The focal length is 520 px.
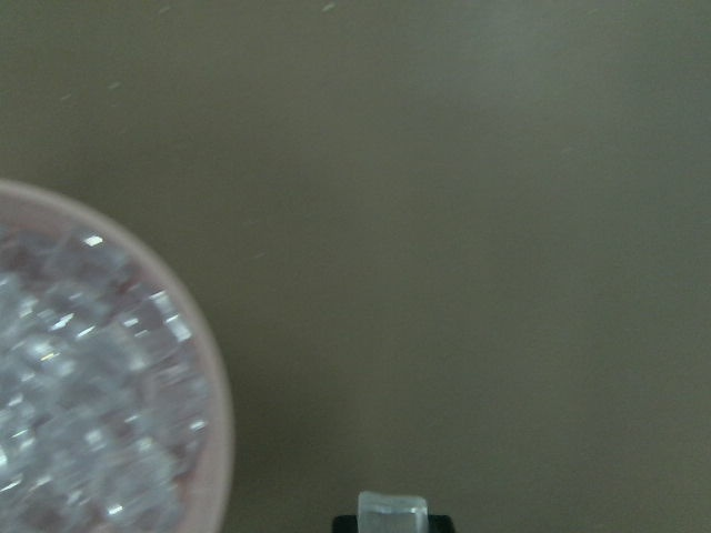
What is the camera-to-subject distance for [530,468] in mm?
319

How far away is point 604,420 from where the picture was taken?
328mm

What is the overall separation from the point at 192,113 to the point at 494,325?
0.226 metres

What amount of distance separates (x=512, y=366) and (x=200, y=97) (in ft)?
0.831

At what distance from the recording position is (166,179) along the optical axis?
12.00 inches

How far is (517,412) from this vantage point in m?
0.322

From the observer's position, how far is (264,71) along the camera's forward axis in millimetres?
318

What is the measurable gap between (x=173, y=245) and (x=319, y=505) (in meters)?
0.175

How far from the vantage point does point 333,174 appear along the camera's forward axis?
0.321 metres

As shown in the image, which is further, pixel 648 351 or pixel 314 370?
pixel 648 351

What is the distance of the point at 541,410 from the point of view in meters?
0.323

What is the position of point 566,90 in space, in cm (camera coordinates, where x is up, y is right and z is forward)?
(11.6, 13.6, 33.4)

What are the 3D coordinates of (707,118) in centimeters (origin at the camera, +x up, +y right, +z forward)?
(9.8, 22.8, 33.4)

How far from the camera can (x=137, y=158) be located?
0.304m

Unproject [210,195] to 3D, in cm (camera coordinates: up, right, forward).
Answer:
(4.4, -8.7, 30.8)

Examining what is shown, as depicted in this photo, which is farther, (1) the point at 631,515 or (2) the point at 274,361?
(1) the point at 631,515

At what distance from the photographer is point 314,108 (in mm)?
322

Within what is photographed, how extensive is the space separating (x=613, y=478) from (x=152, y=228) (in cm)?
32.2

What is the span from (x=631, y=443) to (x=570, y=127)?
0.679 feet

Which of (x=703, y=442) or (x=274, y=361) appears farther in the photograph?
(x=703, y=442)

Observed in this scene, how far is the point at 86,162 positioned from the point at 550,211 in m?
0.281
